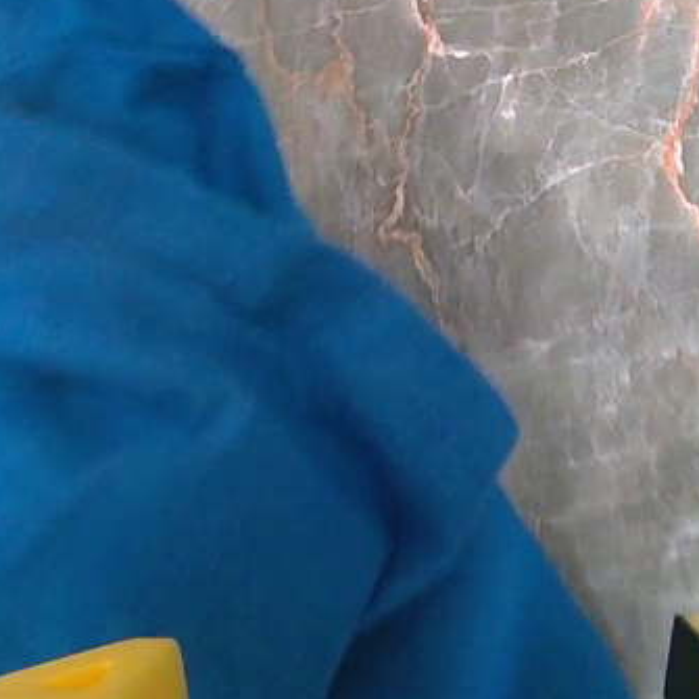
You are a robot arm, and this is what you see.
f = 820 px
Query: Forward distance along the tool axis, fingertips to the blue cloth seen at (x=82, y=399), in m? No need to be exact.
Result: ~0.04 m
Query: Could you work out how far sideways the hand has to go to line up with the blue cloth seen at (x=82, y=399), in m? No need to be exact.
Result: left: 0.05 m
